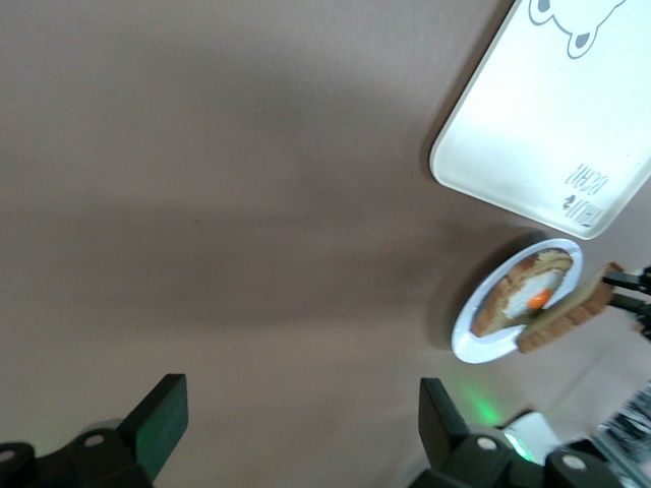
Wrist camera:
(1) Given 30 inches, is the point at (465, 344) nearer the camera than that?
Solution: Yep
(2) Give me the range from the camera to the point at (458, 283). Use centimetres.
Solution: The depth is 51.2 centimetres.
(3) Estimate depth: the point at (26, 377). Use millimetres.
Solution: 324 millimetres or so.
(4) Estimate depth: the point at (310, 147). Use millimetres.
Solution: 318 millimetres, roughly.
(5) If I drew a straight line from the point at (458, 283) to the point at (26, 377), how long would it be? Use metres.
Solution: About 0.463 metres apart.
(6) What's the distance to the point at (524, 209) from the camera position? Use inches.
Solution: Depth: 18.9 inches.
